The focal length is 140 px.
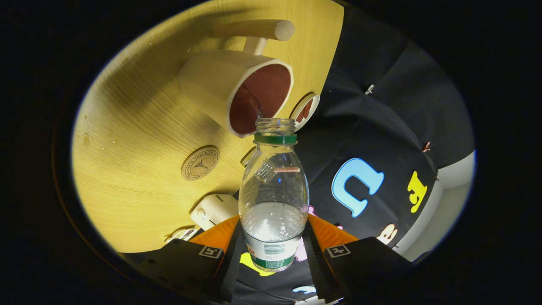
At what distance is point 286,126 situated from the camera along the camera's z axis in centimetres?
9.5

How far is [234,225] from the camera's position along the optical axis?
11.1cm

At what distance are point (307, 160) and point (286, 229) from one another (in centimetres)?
61.5

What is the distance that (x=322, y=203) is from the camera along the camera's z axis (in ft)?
2.083

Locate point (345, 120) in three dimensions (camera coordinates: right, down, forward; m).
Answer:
(0.424, -0.264, 0.741)

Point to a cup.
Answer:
(237, 91)

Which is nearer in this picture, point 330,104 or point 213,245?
point 213,245

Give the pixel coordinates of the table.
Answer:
(139, 140)

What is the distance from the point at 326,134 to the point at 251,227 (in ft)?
2.373

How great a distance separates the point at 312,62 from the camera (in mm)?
322

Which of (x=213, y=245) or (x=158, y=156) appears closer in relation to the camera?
(x=213, y=245)

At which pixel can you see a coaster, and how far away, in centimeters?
[200, 162], 23.8 centimeters

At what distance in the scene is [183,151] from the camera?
0.627 feet

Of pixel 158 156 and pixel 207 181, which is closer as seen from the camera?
pixel 158 156

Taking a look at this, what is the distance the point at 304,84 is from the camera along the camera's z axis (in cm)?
40.7

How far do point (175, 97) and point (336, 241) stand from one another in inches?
9.16

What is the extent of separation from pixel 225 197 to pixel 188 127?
1.035ft

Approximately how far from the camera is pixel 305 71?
34.4cm

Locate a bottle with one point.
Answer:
(273,199)

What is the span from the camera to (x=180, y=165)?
0.657ft

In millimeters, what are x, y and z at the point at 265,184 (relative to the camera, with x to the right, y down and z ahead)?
(-7, 22, 98)
